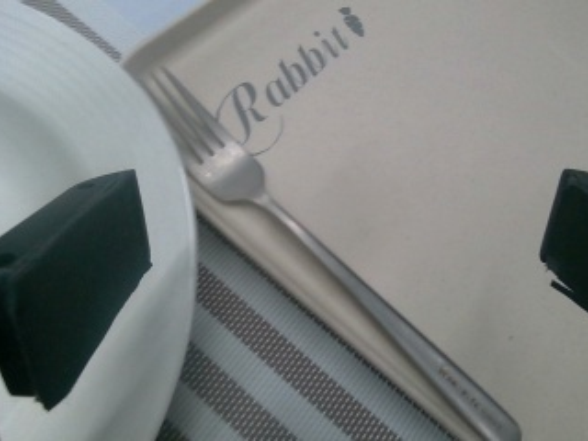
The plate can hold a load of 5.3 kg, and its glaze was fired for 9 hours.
Tell me the distance from the viewpoint to pixel x=381, y=274. I need it in millimeters. Tell me briefly. -> About 158 millimeters.
the depth at the metal fork at x=298, y=228? I need it in millimeters. Tell me briefly. -> 160 millimeters, roughly.
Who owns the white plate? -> The photo can't show who owns the plate.
Of pixel x=302, y=155 and pixel x=480, y=357, which is a longer way from the camera? Tell me briefly. -> Farther: pixel x=302, y=155
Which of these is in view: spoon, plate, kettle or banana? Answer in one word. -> Plate
What's the front-to-back distance from pixel x=63, y=412 to pixel x=26, y=149, relative to the camera? I need it in millimeters. Answer in a sentence. -> Pixel x=26, y=149 is 37 millimeters farther back.
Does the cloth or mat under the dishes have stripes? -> Yes, it's striped.
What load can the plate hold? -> 5.3 kg
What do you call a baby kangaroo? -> A joey
